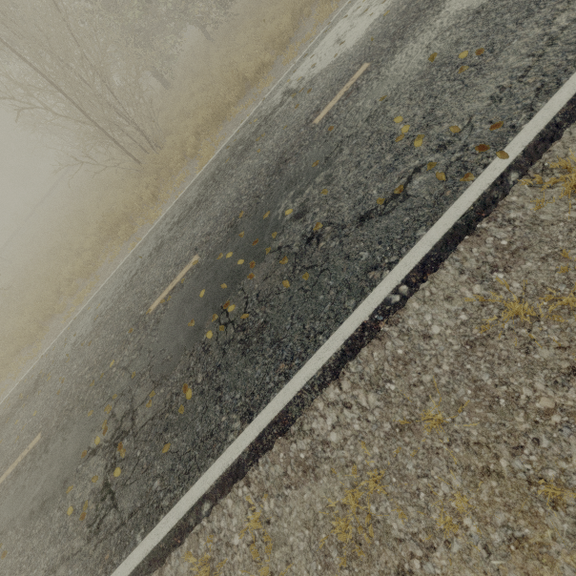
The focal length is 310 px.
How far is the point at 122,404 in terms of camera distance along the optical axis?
203 inches

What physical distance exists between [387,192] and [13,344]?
45.1 ft

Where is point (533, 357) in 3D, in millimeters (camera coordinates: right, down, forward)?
(2004, 562, 2524)

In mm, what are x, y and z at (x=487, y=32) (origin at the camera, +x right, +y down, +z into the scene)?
(2849, -3645, 4312)

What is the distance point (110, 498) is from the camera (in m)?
4.33

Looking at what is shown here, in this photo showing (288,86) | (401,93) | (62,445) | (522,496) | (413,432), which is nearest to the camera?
(522,496)

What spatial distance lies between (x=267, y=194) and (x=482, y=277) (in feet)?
12.7

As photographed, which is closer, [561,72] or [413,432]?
[413,432]

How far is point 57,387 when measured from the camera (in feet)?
23.1

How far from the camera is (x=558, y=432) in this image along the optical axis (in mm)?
2244

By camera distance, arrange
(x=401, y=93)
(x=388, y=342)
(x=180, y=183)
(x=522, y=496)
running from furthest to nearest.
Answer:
(x=180, y=183) → (x=401, y=93) → (x=388, y=342) → (x=522, y=496)

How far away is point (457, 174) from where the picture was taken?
3566 millimetres

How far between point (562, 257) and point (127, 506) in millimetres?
5731

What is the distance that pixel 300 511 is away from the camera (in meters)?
3.00

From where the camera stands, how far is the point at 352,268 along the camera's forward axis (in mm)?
3791

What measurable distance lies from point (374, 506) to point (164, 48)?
74.1 feet

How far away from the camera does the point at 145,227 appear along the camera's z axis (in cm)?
973

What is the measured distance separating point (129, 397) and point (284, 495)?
3334 mm

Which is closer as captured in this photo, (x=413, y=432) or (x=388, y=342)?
(x=413, y=432)

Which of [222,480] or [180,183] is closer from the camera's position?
[222,480]

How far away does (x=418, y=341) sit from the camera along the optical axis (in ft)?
10.2

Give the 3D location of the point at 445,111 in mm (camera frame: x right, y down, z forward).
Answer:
(2125, -2389, 4088)

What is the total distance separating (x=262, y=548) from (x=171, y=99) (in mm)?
20364
